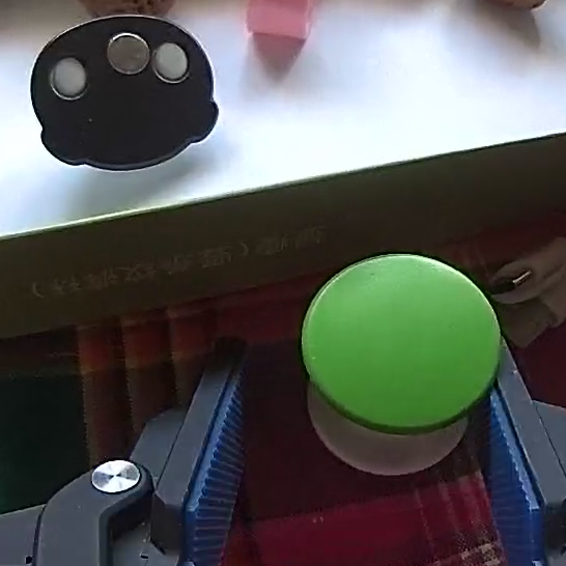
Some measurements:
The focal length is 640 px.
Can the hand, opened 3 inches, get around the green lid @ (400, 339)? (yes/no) Yes
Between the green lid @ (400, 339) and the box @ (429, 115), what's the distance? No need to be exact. Roughly 3 inches in a straight line.
